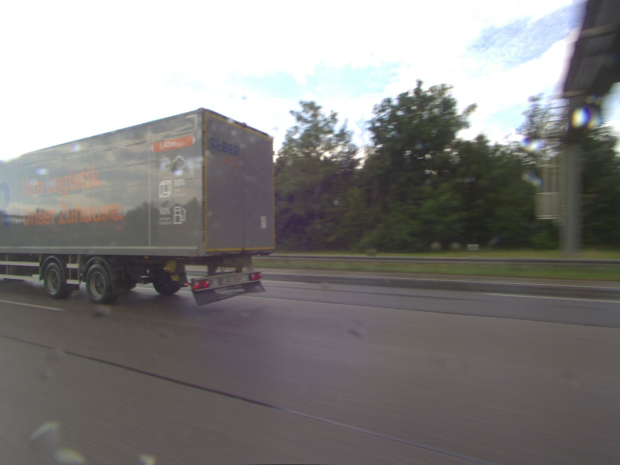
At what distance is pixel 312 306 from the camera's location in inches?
350

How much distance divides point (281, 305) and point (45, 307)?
5.47 metres

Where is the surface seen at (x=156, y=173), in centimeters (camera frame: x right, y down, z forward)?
(-329, -122, 797)

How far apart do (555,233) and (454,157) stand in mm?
8663

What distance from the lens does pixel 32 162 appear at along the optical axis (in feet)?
34.2

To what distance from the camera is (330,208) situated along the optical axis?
32.6 meters

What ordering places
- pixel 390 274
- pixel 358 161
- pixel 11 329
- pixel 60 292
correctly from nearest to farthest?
1. pixel 11 329
2. pixel 60 292
3. pixel 390 274
4. pixel 358 161

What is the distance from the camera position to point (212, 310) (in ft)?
25.4

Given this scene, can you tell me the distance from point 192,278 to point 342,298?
415 centimetres

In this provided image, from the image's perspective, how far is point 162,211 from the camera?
783 cm

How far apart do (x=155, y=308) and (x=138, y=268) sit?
0.99 metres

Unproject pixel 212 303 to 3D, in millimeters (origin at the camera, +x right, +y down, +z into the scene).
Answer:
(-2411, 1690, 9200)

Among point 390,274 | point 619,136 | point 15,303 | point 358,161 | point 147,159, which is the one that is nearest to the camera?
point 147,159

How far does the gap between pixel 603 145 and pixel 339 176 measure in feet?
64.4

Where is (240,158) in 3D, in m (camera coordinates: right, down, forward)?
(-1.28, -1.31, 6.94)

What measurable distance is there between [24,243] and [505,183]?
32.0 metres

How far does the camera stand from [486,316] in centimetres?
792

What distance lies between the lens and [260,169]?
752 cm

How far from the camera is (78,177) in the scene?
933cm

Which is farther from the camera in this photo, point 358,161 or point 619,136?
point 358,161

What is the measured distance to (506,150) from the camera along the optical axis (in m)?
31.1

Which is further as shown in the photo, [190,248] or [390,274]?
[390,274]

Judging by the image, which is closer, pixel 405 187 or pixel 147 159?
pixel 147 159
